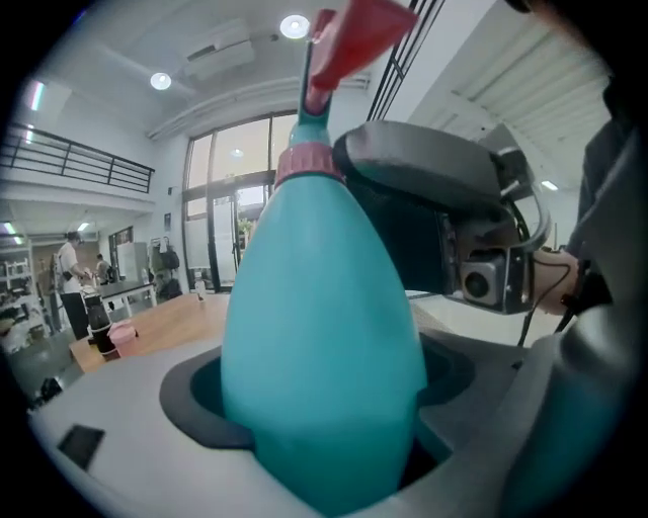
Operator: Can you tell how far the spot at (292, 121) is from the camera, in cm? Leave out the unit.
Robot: 204.0
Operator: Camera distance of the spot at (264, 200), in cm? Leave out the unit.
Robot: 229.8
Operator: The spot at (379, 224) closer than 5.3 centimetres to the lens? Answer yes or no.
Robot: No
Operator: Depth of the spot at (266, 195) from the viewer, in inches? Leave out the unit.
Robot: 90.2
